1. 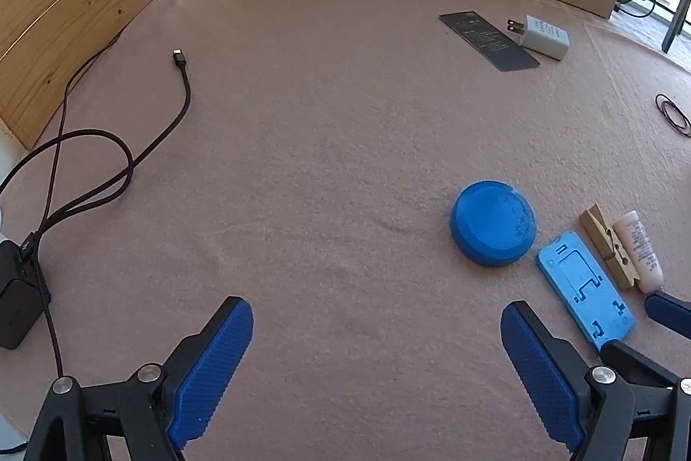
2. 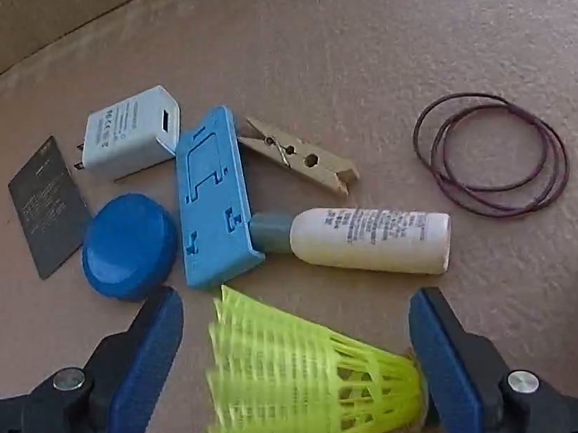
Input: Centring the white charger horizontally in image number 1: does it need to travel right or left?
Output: left
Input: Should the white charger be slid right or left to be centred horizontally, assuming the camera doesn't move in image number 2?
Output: right
